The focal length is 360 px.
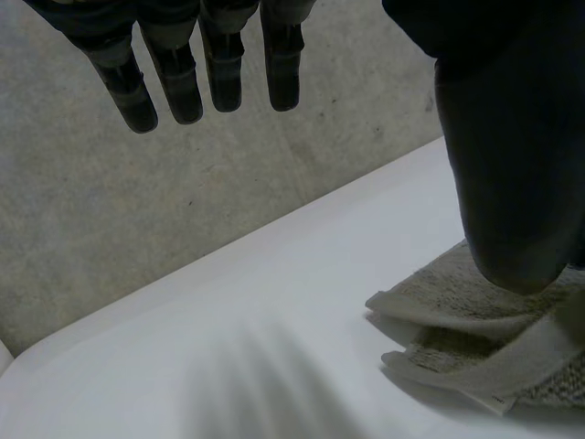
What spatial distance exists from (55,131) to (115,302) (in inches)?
11.68

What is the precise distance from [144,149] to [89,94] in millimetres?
116

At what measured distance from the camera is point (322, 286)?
372mm

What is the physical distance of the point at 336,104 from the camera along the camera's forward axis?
28.68 inches

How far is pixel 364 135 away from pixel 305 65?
0.187 metres

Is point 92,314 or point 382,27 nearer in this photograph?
point 92,314

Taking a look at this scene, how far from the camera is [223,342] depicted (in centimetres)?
34.4

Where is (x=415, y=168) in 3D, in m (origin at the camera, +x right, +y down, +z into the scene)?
(0.224, -0.099, 0.658)

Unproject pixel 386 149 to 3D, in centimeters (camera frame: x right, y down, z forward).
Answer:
(20.3, -16.0, 78.4)

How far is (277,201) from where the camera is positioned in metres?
0.709

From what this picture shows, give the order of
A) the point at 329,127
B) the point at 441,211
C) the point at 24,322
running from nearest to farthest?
the point at 441,211 → the point at 24,322 → the point at 329,127

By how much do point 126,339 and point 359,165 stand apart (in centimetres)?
54.5

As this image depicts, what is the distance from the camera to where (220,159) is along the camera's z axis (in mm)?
659

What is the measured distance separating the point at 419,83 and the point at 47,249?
2.605ft

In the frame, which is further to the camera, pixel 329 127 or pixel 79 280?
pixel 329 127

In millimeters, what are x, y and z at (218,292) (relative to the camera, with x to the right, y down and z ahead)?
(-98, 91, 467)

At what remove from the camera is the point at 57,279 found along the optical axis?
0.588 metres

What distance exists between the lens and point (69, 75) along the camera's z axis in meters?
0.557

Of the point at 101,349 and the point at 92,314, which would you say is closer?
the point at 101,349

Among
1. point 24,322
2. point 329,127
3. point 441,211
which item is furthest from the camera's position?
point 329,127

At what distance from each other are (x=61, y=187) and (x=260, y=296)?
15.84 inches

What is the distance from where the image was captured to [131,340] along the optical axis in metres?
0.429

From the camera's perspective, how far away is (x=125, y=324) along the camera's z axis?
49.1 cm
